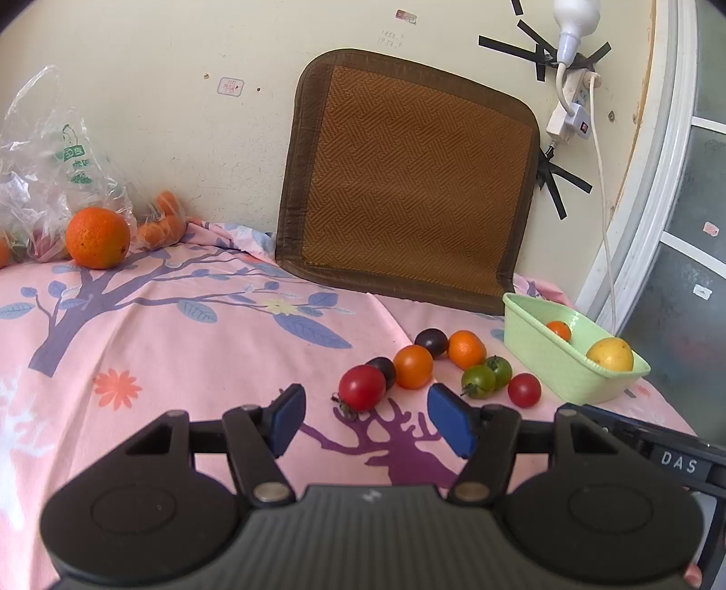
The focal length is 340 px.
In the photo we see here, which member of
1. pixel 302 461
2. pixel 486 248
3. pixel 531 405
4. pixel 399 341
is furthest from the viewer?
pixel 486 248

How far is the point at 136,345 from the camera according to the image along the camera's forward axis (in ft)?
0.61

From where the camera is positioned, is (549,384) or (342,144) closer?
(549,384)

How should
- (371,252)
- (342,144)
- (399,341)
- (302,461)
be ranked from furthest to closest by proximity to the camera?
1. (371,252)
2. (342,144)
3. (399,341)
4. (302,461)

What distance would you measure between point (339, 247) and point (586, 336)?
0.37 meters

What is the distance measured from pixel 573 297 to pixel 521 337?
43.4cm

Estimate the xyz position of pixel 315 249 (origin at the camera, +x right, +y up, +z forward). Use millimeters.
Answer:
(-77, 87, 461)

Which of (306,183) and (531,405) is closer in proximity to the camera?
(531,405)

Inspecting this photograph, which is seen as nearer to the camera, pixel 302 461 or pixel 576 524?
pixel 576 524

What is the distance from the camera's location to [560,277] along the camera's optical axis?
62.6 centimetres

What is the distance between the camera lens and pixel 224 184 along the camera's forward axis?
0.41 meters

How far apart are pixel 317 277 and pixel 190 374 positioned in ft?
0.77

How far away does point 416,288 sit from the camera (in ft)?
1.48

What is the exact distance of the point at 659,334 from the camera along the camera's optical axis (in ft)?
1.56

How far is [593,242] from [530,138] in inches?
12.01

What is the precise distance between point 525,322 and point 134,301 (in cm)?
37.2

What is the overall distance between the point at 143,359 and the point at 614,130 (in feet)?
2.70

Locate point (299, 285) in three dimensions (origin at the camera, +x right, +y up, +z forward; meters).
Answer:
(-0.080, 0.030, 0.372)

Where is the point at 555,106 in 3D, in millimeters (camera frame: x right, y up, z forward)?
(319, 356, 442)

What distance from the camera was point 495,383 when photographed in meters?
0.25

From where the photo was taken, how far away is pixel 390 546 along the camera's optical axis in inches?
1.78

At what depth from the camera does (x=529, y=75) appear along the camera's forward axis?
0.41 m

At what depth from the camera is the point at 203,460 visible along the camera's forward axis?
13.5cm
